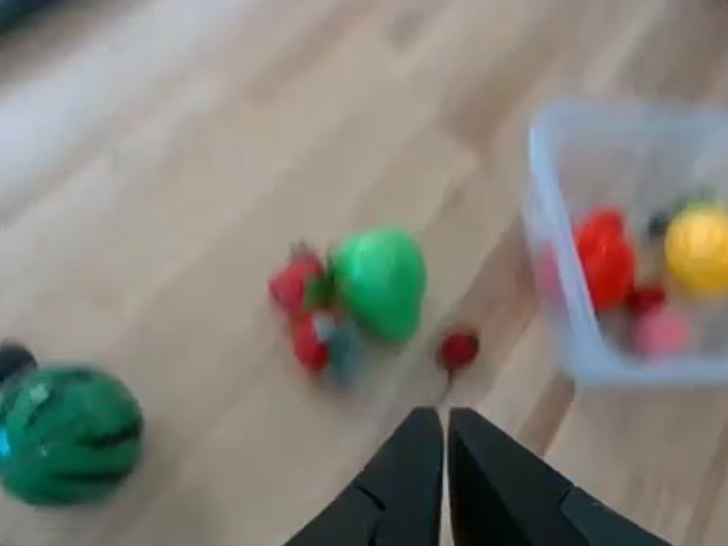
The distance from the camera to the green fruit at (379,271) is 31.0 centimeters.
The lateral move that lines the hand up with the green fruit at (379,271) is 2.1 centimeters left.
